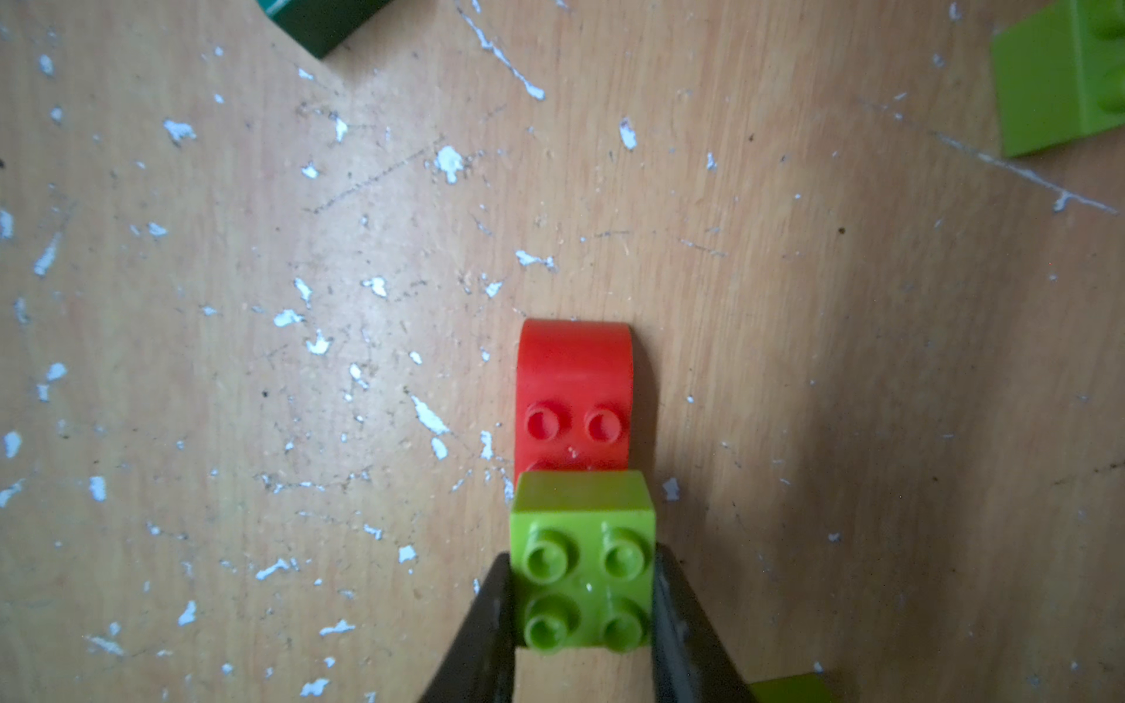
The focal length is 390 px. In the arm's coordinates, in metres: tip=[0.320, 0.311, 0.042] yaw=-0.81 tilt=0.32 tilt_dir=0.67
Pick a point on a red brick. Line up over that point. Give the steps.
Red brick: pixel (573, 389)
Where the gripper would land: (572, 572)
Error right in the image ≈ 0.000 m
Error up in the image ≈ 0.038 m
Image right, in the arm's axes = (cos(yaw), sin(yaw)) = (cos(-0.81), sin(-0.81)) = (0.689, -0.724)
Image up, in the arm's axes = (-sin(yaw), cos(yaw)) = (0.724, 0.689)
Move = error right · image right + error up · image up = 0.000 · (0.689, -0.724) + 0.038 · (0.724, 0.689) = (0.028, 0.026) m
Goal = tip + move = (0.320, 0.311) + (0.028, 0.026) = (0.348, 0.337) m
Length of the move = √(0.028² + 0.026²) = 0.038 m
Lined up already (within 0.02 m)? 0.038 ≥ 0.02, so no
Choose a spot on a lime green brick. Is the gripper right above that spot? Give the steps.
Lime green brick: pixel (583, 579)
Where the gripper would land: (572, 572)
Error right in the image ≈ 0.002 m
Error up in the image ≈ 0.006 m
Image right, in the arm's axes = (cos(yaw), sin(yaw)) = (cos(-0.81), sin(-0.81)) = (0.689, -0.724)
Image up, in the arm's axes = (-sin(yaw), cos(yaw)) = (0.724, 0.689)
Move = error right · image right + error up · image up = 0.002 · (0.689, -0.724) + 0.006 · (0.724, 0.689) = (0.006, 0.003) m
Goal = tip + move = (0.320, 0.311) + (0.006, 0.003) = (0.326, 0.314) m
Length of the move = √(0.006² + 0.003²) = 0.007 m
Lined up (within 0.02 m)? 0.007 < 0.02, so yes
